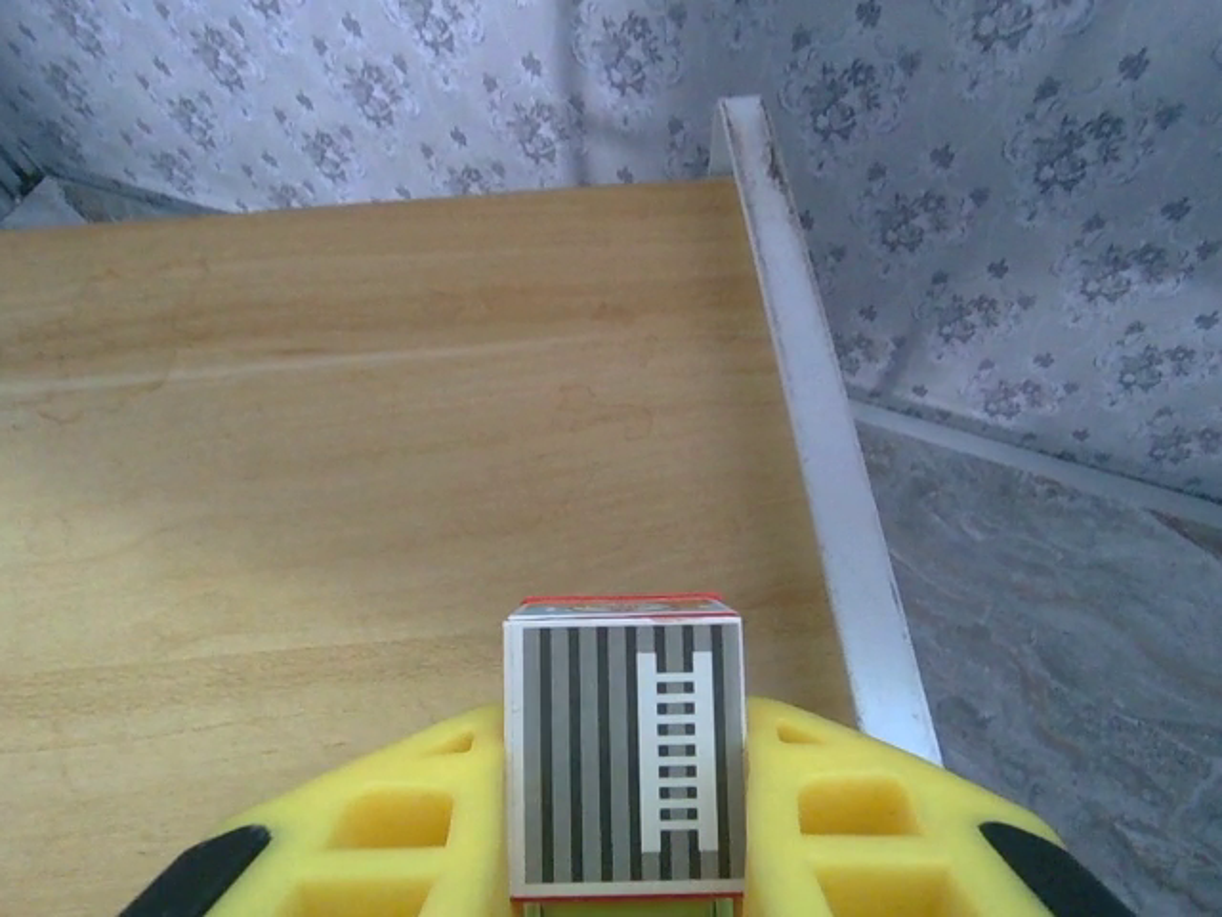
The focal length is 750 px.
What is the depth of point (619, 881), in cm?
7.4
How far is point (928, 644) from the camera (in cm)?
48.0
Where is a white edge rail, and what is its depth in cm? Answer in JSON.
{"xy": [863, 597], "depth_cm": 12.8}
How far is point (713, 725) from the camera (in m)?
0.08
